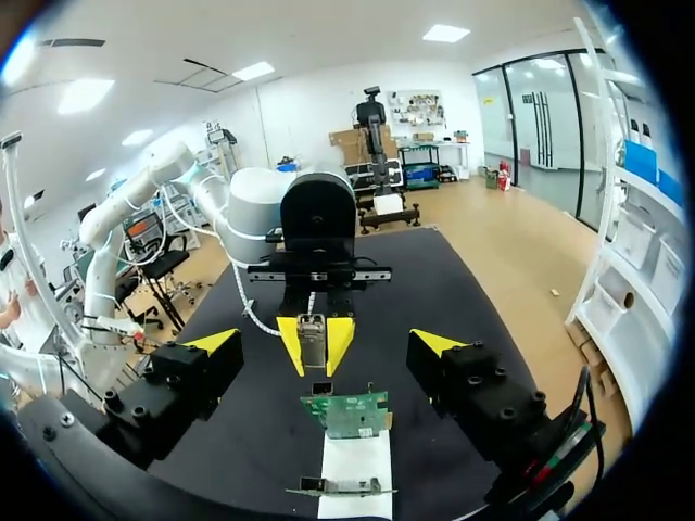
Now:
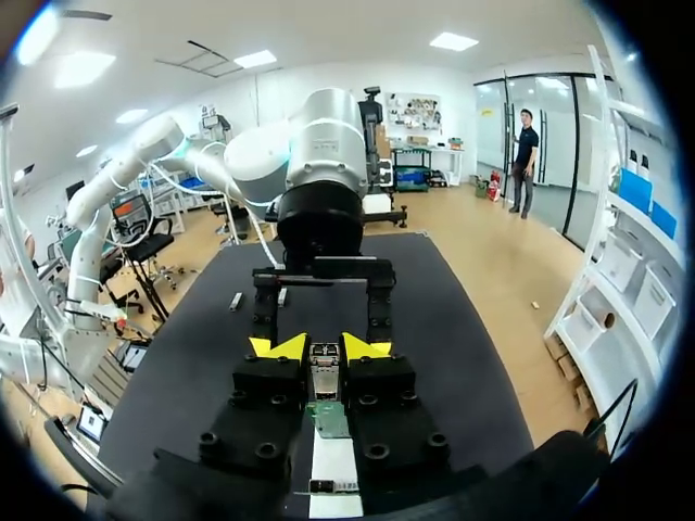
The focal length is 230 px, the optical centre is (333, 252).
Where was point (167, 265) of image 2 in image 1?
[185, 281]
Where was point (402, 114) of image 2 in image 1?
[405, 112]
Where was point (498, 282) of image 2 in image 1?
[516, 272]
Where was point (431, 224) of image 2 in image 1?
[443, 219]
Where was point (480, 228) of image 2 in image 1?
[493, 219]
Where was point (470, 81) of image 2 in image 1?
[469, 72]
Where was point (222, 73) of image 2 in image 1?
[222, 88]
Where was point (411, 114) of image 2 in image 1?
[413, 111]
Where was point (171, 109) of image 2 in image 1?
[176, 127]
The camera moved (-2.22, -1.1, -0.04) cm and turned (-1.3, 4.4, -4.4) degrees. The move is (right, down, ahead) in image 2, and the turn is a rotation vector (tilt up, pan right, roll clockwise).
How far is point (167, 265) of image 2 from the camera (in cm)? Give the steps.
Same point in image 1: (185, 281)
Lens distortion: too large to triangulate
Depth ≈ 225.7 cm
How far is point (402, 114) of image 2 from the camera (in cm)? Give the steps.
Same point in image 1: (405, 112)
Lens distortion: too large to triangulate
Depth ≈ 319.5 cm
